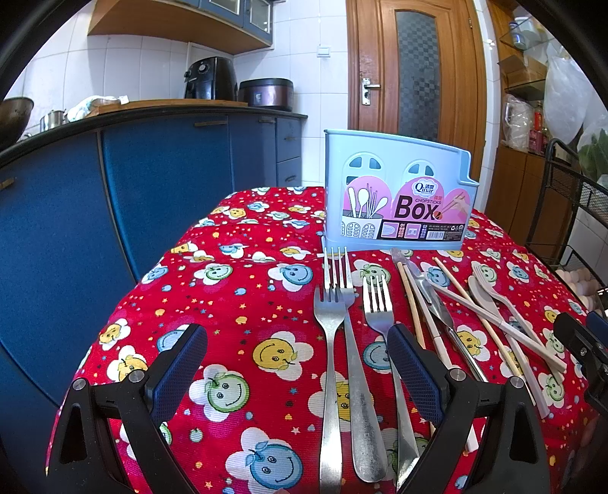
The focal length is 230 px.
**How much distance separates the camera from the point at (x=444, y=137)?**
I'd say 1061 mm.

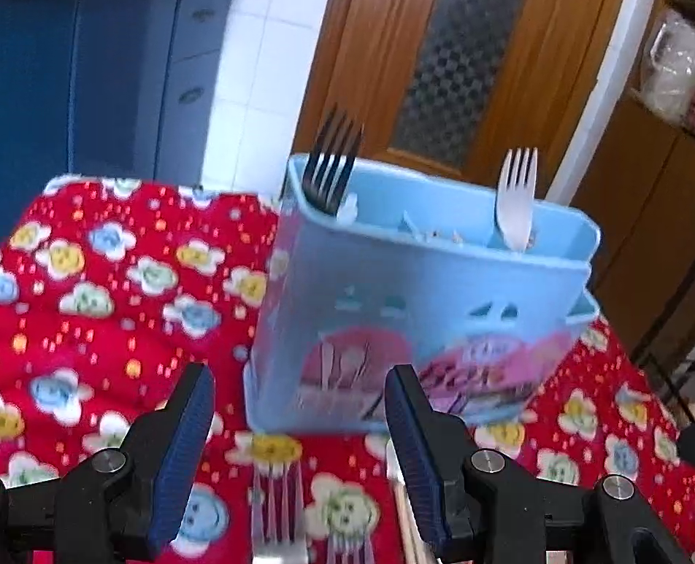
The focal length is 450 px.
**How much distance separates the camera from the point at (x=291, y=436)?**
I'd say 234 mm.

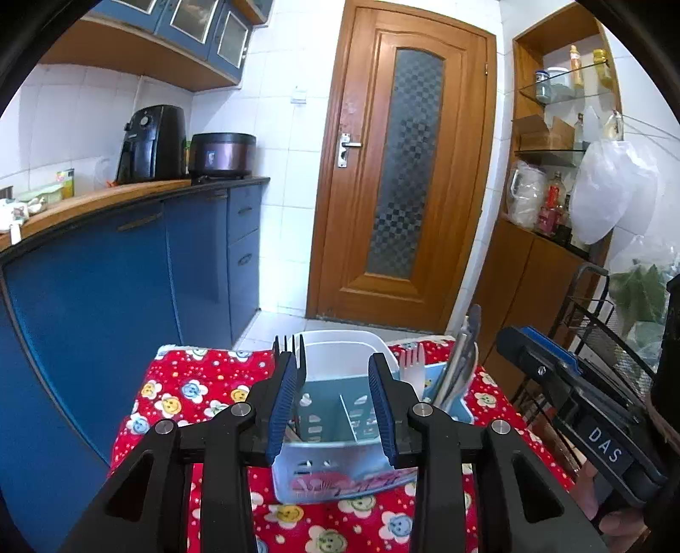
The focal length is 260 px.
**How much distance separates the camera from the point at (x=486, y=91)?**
I'd say 918 mm.

